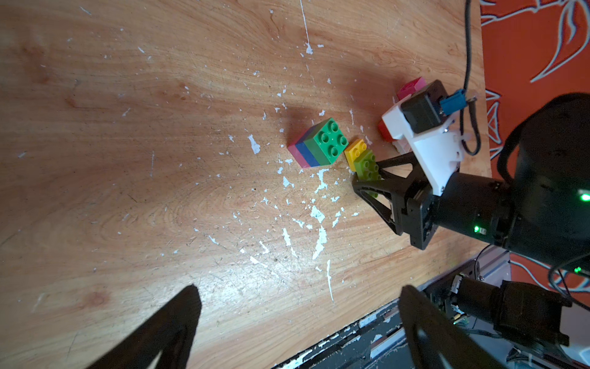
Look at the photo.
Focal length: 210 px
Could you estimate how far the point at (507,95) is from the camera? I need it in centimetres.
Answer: 55.7 cm
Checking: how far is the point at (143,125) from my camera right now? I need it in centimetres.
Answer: 17.6 cm
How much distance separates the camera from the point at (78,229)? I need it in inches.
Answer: 6.1 in
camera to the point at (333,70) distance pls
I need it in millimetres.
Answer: 282 mm
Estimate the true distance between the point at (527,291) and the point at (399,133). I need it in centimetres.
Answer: 36.0 cm
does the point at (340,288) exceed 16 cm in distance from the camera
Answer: yes
